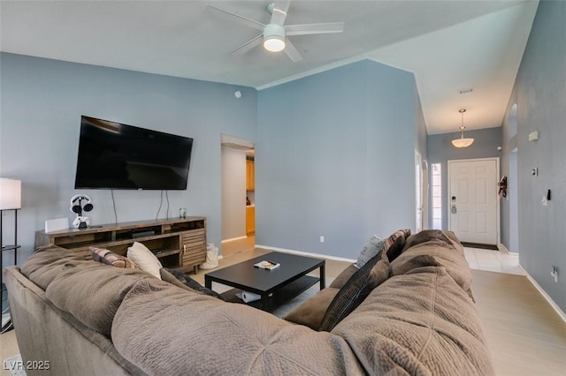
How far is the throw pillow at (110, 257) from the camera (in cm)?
142.6
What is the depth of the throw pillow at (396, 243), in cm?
196.5
